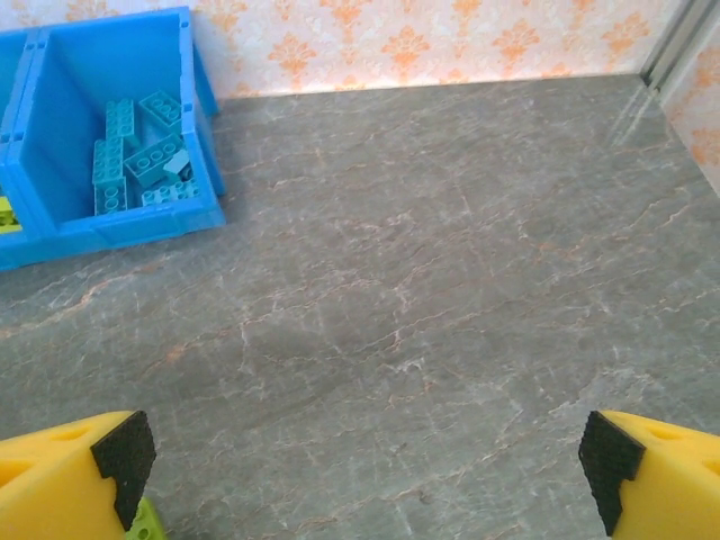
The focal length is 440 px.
Out of the point at <111, 421> and the point at <203, 249>, which one is the farther away?
=> The point at <203, 249>.
Out of the point at <465, 414> and the point at <181, 183>, which one is the farther away?
=> The point at <181, 183>.
Out of the point at <47, 296> and the point at <100, 479>, which one is the farther away?
=> The point at <47, 296>.
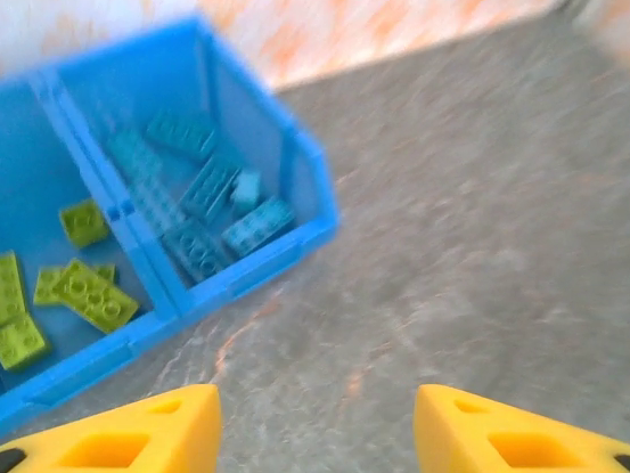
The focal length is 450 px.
Out of the point at <556, 339> and the point at <449, 137>, which one is the farther away?
=> The point at <449, 137>.
Out of the point at <205, 456> and the point at <594, 104>, which one is the farther away?
=> The point at <594, 104>.
Out of the point at <575, 114> and the point at <602, 277>, which one is the farther away?
=> The point at <575, 114>.
